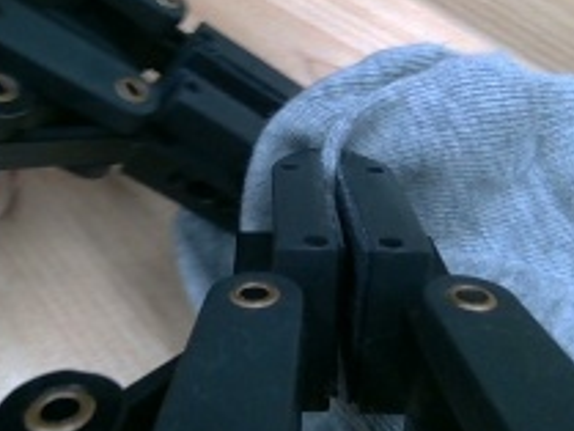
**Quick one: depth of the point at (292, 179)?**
9.0 cm

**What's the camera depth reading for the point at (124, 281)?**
13.1 cm

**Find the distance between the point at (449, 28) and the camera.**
17.2 cm

